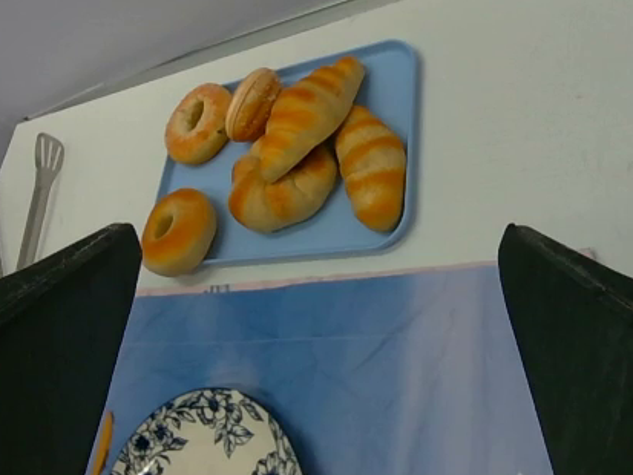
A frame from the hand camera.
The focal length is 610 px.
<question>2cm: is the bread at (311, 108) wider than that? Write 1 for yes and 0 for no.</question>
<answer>1</answer>
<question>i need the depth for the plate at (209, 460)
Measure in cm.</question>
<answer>49.2cm</answer>
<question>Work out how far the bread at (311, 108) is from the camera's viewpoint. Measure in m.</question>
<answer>0.532m</answer>
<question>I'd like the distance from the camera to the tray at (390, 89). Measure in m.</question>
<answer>0.584m</answer>
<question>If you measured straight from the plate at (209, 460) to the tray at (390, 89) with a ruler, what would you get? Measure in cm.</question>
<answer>36.3cm</answer>
